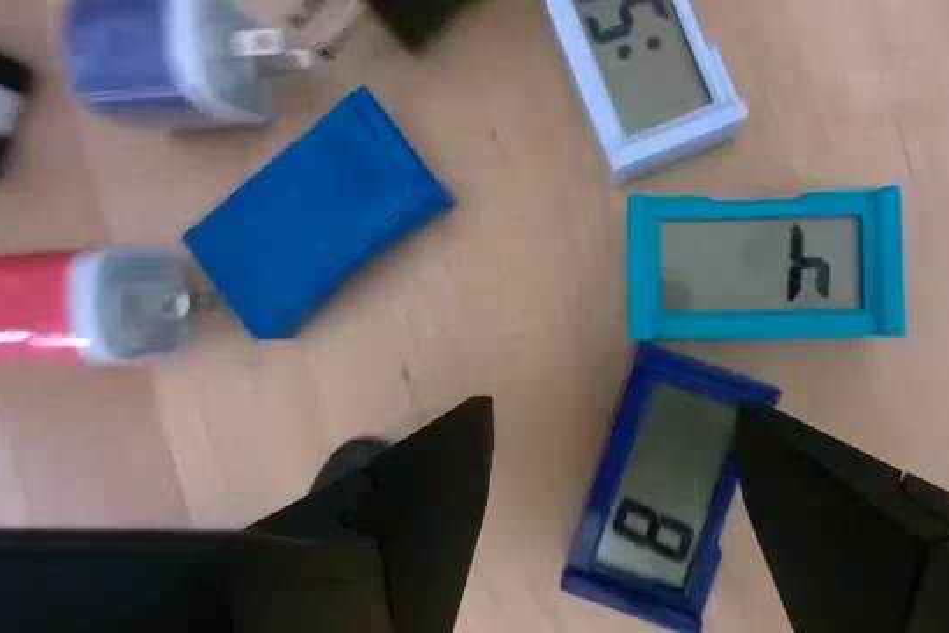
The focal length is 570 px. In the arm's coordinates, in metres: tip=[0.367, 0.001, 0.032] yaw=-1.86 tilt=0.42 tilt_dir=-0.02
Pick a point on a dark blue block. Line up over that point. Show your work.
Dark blue block: at (345, 194)
Where the gripper would land: (615, 405)
Error right in the picture ~ -0.068 m
Error up in the picture ~ 0.054 m
Picture right, in the arm's axes = (cos(yaw), sin(yaw)) = (cos(-1.86), sin(-1.86)) = (-0.285, -0.958)
Picture up, in the arm's axes = (-sin(yaw), cos(yaw)) = (0.958, -0.285)
Move = error right * picture right + error up * picture up = -0.068 * (-0.285, -0.958) + 0.054 * (0.958, -0.285) = (0.071, 0.050) m
Target = tip + move = (0.367, 0.001) + (0.071, 0.050) = (0.438, 0.051) m
Length of the move = sqrt(0.071**2 + 0.050**2) = 0.087 m
Lined up before moving (within 0.02 m)? 0.087 >= 0.02, so no
